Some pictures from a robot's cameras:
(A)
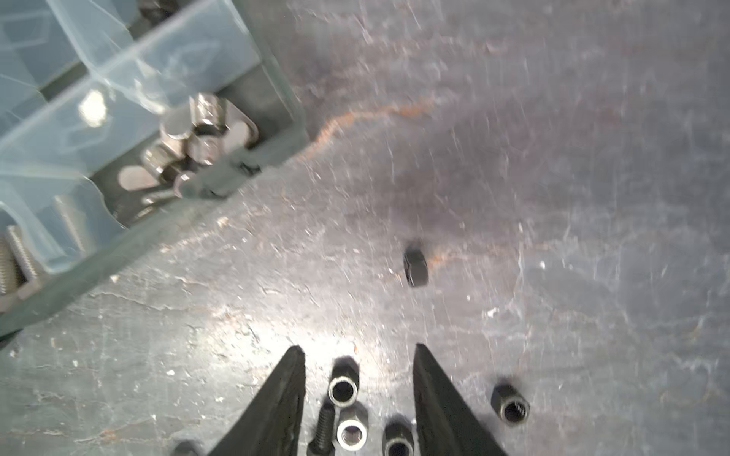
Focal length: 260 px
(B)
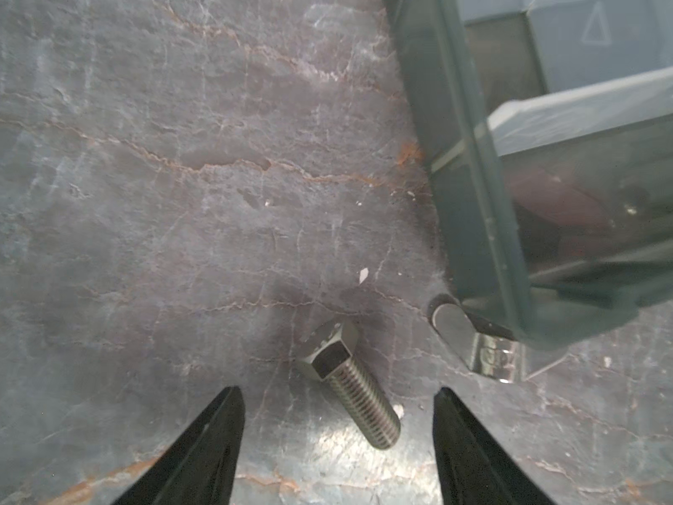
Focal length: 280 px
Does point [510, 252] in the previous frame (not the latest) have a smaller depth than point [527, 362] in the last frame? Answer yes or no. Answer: No
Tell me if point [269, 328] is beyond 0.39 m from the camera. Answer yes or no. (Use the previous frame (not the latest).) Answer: No
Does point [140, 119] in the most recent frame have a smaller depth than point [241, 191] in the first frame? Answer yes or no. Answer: Yes
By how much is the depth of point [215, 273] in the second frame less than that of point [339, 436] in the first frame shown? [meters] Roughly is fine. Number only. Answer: 0.05
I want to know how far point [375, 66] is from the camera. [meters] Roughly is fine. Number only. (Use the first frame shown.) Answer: 0.17
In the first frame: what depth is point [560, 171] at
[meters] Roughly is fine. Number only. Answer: 0.18
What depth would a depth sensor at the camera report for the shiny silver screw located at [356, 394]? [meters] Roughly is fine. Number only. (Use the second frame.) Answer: 0.11
